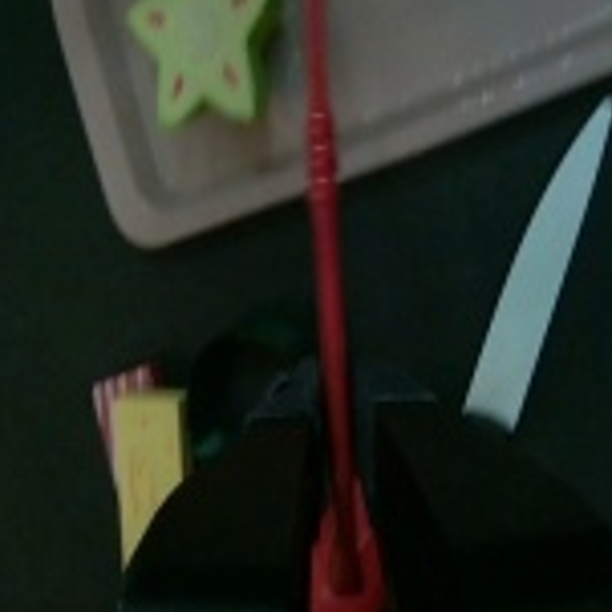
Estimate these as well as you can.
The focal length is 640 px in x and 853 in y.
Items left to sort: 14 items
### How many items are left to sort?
14 items

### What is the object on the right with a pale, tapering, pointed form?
It appears to be the blade of a knife.

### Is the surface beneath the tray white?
No, it is dark.

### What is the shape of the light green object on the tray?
Star

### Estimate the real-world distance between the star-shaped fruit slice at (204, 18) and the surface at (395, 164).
7.6 centimeters

